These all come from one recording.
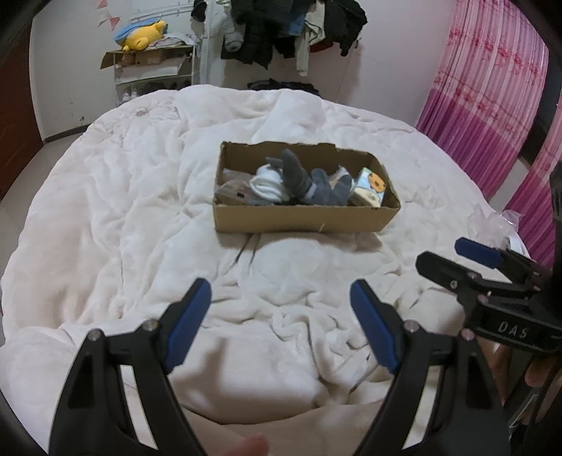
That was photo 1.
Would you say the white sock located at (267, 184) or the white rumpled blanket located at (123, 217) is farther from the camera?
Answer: The more distant is the white rumpled blanket.
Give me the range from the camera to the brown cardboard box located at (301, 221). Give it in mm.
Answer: Looks like 275 mm.
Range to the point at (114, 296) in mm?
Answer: The camera is 226 mm from the point at (114, 296).
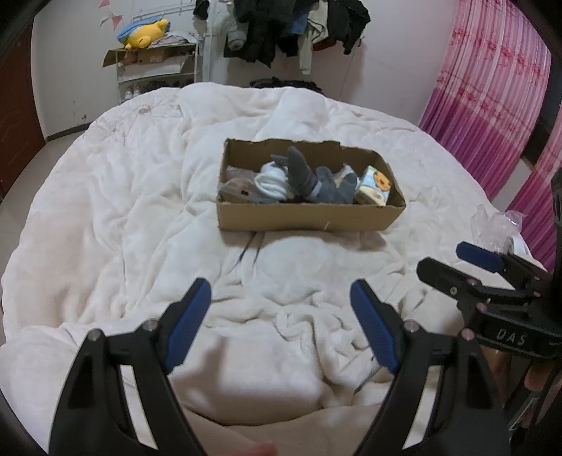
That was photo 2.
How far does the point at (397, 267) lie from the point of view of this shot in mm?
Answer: It's about 312 mm away.
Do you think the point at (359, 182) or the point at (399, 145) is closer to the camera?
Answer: It looks like the point at (359, 182) is nearer.
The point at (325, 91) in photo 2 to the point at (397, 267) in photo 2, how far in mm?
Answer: Around 2129 mm, point to point.
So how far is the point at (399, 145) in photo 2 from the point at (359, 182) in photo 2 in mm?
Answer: Looks like 632 mm.
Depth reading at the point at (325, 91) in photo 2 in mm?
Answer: 1828 mm.
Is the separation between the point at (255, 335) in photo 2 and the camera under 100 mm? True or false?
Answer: False.
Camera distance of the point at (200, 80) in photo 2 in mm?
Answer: Approximately 1503 mm.
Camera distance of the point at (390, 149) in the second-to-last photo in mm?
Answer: I'd say 678 mm.
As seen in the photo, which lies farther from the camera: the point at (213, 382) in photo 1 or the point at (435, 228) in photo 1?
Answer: My answer is the point at (435, 228) in photo 1.
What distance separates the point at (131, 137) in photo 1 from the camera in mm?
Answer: It's about 471 mm away.
